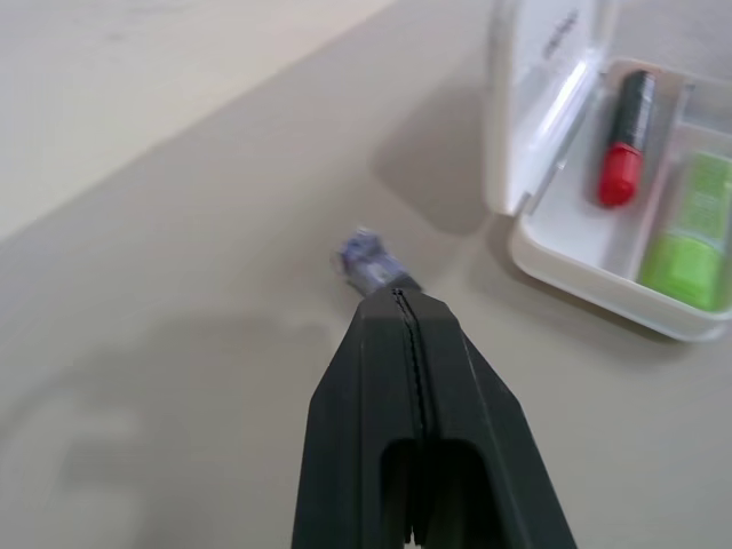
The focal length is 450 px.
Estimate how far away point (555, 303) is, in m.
0.185
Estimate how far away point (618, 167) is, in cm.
20.9
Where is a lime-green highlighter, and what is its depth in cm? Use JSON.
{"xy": [684, 260], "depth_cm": 17.9}
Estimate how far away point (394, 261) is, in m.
0.177
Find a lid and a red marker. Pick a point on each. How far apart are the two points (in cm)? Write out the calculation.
Lid: pixel (547, 46), depth ≈ 18.6 cm
Red marker: pixel (621, 176), depth ≈ 20.5 cm
Offset across the image ≈ 6.6 cm
Depth offset = 20.5 − 18.6 = 1.9 cm
Distance = √(offset across the image² + depth offset²) = √(6.6² + 1.9²) = 6.9 cm
